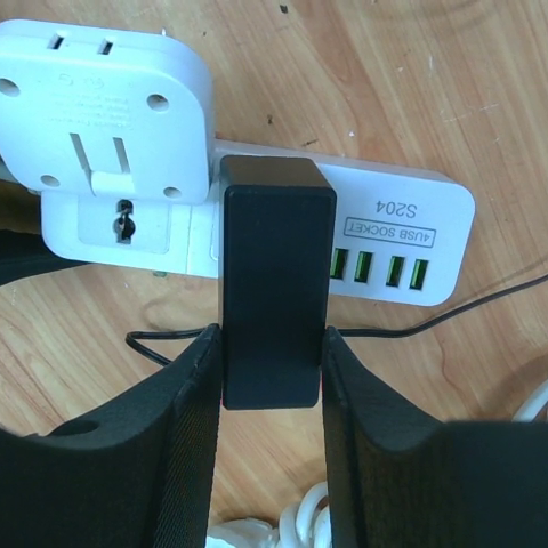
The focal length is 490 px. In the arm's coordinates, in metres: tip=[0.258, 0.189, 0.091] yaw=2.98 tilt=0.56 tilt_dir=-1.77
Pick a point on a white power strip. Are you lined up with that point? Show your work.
White power strip: at (403, 216)
Going straight down, the gripper lands at: (274, 335)
Offset right in the image ~ 0.047 m
Offset up in the image ~ 0.028 m
Image right, in the arm's axes = (cos(yaw), sin(yaw)) = (cos(2.98), sin(2.98)) = (-0.987, 0.161)
Image up, in the arm's axes = (-sin(yaw), cos(yaw)) = (-0.161, -0.987)
Move = offset right * image right + offset up * image up = 0.047 * (-0.987, 0.161) + 0.028 * (-0.161, -0.987) = (-0.051, -0.020) m
Target = tip + move = (0.258, 0.189) + (-0.051, -0.020) = (0.207, 0.169) m
Distance to move = sqrt((-0.051)**2 + (-0.020)**2) = 0.055 m
Lined up (within 0.02 m)? 0.055 >= 0.02, so no
